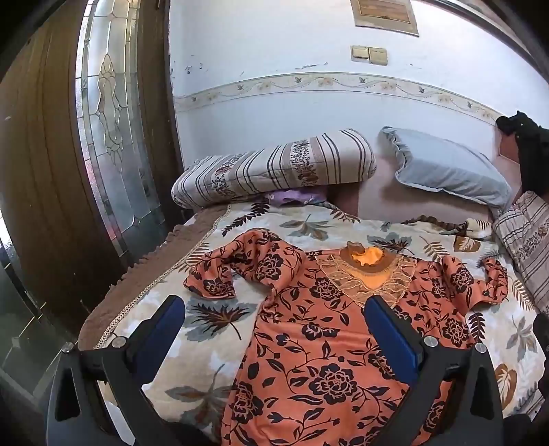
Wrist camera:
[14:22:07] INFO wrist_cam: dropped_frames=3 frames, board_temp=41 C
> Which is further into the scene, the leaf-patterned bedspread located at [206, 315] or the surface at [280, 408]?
The leaf-patterned bedspread located at [206, 315].
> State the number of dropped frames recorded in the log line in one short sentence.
The log line records 3 dropped frames.
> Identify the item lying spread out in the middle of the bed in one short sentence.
It is an orange garment with a black floral print.
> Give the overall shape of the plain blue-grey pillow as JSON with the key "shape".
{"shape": "rectangular"}
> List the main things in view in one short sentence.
In view are a bed with a leaf-patterned bedspread, pillows, a floral garment, a patterned glass panel, wall switches and black gripper fingers.
